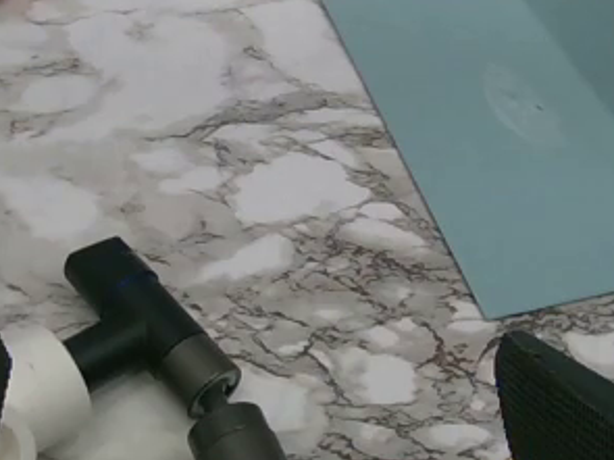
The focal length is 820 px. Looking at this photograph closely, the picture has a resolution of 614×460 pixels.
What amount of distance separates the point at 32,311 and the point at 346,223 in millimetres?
130

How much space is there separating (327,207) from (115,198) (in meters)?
0.090

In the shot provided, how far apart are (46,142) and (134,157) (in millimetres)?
41

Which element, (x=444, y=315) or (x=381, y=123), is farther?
(x=381, y=123)

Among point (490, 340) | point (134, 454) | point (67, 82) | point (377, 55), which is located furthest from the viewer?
point (377, 55)

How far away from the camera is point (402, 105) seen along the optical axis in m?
0.391

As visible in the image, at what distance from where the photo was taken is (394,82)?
15.79 inches

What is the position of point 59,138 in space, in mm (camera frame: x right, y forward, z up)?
(-111, 364, 41)

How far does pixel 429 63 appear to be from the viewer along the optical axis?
41.3cm

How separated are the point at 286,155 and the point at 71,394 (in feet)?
0.516

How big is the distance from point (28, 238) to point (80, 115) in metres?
0.075

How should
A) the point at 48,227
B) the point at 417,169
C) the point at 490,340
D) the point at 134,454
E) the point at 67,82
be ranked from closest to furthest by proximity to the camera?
the point at 134,454, the point at 490,340, the point at 48,227, the point at 417,169, the point at 67,82

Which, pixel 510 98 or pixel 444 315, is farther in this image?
pixel 510 98

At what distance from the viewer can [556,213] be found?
352mm

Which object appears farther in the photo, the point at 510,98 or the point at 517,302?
the point at 510,98

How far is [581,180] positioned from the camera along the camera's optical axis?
1.200 feet

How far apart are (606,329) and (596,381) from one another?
0.698ft

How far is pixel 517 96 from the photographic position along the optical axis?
0.401m

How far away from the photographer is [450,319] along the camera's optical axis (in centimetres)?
31.4

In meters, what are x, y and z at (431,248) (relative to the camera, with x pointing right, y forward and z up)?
(0.051, 0.336, -0.008)

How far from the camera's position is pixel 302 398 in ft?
0.942

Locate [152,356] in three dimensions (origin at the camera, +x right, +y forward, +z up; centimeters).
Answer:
(-5.2, 27.3, -4.3)

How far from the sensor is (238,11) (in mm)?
436
